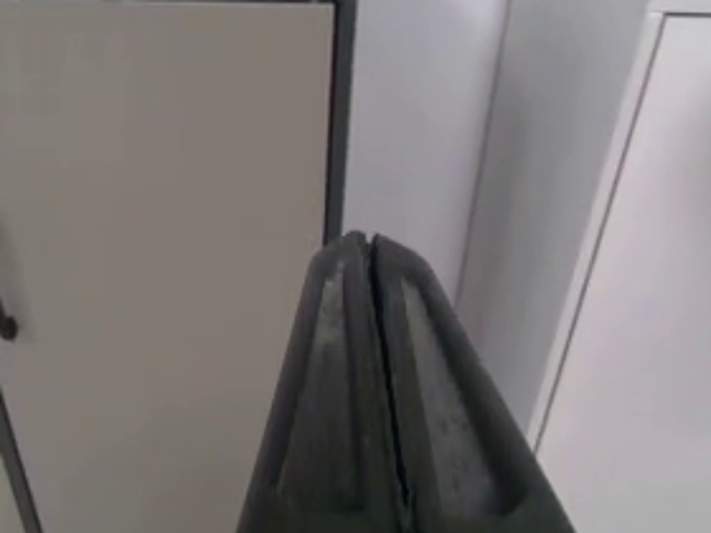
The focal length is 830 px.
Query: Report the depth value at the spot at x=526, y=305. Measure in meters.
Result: about 0.658 m
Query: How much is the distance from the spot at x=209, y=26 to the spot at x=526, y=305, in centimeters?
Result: about 33.5 cm
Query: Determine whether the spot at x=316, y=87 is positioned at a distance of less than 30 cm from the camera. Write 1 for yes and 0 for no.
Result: 0
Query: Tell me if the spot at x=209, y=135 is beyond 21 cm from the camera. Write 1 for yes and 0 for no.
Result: 1
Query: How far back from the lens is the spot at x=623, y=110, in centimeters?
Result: about 49.0 cm
